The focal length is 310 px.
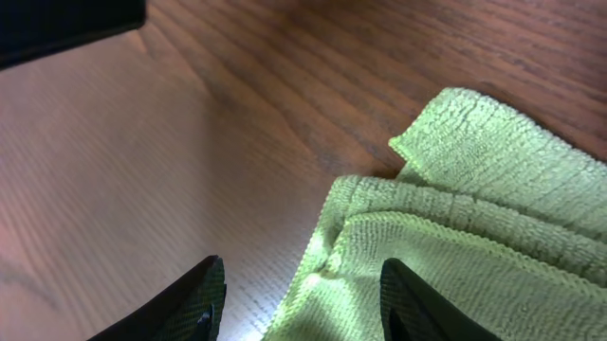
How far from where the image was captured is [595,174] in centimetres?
11.3

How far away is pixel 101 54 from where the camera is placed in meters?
0.25

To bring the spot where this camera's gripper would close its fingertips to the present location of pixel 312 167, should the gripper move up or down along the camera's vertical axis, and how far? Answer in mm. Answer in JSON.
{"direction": "up", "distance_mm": 36}

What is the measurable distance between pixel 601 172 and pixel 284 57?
159mm

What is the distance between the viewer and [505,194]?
0.392ft

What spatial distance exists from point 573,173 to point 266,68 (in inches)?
6.28

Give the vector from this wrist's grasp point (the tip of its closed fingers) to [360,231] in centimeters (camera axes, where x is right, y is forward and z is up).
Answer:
(2.4, 2.8, 1.0)

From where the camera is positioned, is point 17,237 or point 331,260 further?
point 17,237

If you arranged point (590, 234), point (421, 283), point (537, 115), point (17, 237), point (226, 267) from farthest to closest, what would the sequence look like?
point (17, 237) → point (226, 267) → point (537, 115) → point (590, 234) → point (421, 283)

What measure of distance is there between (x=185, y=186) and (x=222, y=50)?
0.307 ft

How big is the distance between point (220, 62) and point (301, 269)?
0.14 m

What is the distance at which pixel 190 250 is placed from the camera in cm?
18.5

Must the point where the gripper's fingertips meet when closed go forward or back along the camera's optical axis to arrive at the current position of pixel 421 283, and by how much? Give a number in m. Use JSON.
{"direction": "back", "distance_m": 0.019}

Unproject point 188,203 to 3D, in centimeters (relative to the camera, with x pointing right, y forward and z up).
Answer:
(-7.0, 19.2, -2.1)

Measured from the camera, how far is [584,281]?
0.10 metres

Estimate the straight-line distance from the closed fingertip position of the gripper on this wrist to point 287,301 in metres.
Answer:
0.04

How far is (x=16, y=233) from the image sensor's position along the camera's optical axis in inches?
9.56

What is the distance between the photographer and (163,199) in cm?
19.9

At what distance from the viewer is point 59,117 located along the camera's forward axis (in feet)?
0.82

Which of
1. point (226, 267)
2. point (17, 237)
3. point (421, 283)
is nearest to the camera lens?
point (421, 283)

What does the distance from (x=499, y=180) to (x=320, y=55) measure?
115 millimetres

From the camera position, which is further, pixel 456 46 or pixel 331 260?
pixel 456 46

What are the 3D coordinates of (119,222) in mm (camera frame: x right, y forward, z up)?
(-124, 209, -36)

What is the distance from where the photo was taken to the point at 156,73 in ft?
0.73

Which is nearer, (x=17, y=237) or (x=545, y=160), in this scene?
(x=545, y=160)

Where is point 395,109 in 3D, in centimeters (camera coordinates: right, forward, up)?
(4.9, 15.9, 3.1)

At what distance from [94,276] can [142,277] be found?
43mm
